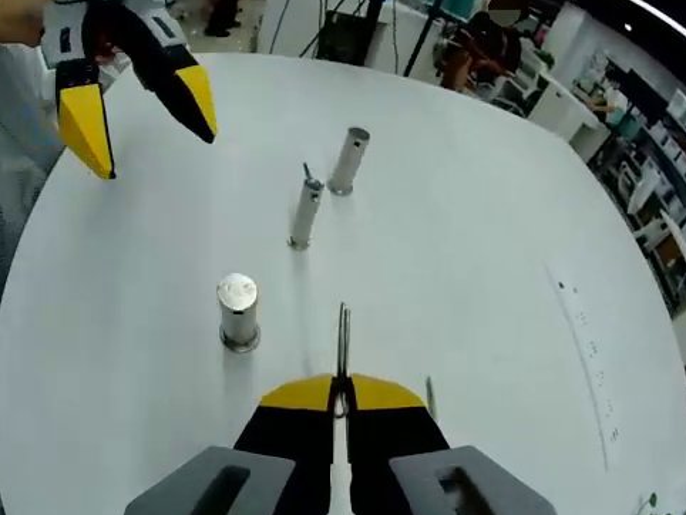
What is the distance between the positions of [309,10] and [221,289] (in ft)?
6.460

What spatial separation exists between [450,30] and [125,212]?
2.329 meters

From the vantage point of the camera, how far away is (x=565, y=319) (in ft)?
0.924

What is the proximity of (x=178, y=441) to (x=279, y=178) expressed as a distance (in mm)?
233

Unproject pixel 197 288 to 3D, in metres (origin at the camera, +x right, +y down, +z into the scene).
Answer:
(-0.101, 0.022, 0.193)

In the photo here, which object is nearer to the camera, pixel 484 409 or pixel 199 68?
pixel 199 68

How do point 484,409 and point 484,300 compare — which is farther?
point 484,300

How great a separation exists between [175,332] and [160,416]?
58 mm

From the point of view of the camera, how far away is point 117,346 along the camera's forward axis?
0.151m

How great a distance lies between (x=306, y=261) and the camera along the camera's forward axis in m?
0.231

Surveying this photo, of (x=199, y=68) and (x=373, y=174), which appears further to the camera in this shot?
(x=373, y=174)

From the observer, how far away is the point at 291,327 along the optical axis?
0.198m

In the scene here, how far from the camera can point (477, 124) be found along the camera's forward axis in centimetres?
49.9

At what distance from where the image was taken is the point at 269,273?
216 millimetres

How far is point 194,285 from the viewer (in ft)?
0.633

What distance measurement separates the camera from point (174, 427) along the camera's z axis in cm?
13.9

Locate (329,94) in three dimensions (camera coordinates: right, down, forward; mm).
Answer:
(-17, -237, 394)

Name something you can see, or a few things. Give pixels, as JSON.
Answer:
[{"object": "cotter pin", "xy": [342, 339]}]
